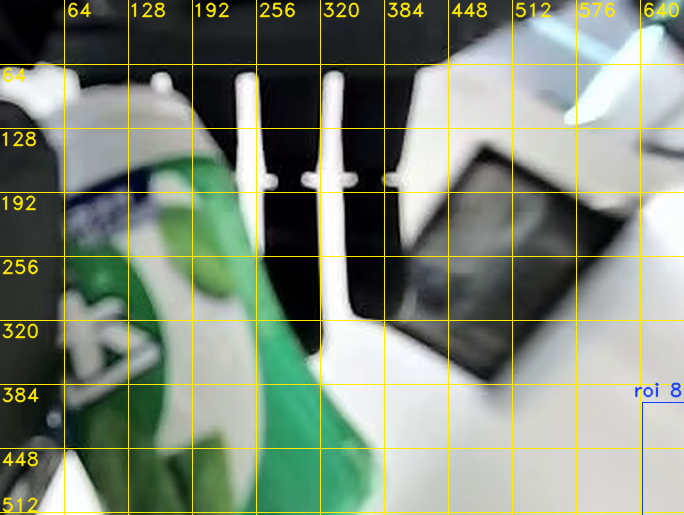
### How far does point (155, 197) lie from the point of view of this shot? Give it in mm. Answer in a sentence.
The depth is 81mm.

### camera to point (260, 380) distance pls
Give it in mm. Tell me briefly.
84mm from the camera.

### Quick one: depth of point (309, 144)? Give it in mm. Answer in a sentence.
The camera is 123mm from point (309, 144).

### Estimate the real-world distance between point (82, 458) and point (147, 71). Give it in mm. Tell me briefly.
approx 56mm

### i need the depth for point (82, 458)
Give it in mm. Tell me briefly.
Somewhere near 81mm.

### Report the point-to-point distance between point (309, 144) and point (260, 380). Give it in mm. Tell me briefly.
About 58mm, straight-line.

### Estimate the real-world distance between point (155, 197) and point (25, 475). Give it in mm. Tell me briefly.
approx 41mm

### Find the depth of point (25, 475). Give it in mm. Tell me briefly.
Roughly 75mm.

